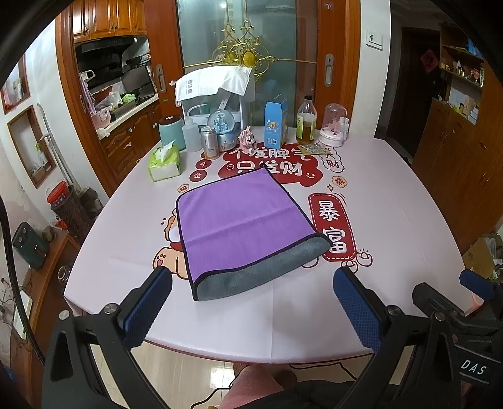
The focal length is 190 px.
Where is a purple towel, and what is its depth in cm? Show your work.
Position in the image: (245, 233)
Edge pixels: (183, 250), (303, 213)
Span in the image = √((303 - 183)² + (250 - 213)²) = 126 px
Physical span ≈ 29.4 cm
Distance from the camera = focal length × physical span / span in the image = 190 × 29.4 / 126 = 44.3 cm
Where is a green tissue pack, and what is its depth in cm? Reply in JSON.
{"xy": [165, 158], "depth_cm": 56.4}
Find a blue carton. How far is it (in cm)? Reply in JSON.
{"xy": [275, 112], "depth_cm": 58.8}
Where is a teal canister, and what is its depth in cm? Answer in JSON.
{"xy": [170, 126], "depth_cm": 63.6}
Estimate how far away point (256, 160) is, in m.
0.640
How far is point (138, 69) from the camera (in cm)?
155.2
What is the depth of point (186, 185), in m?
0.564
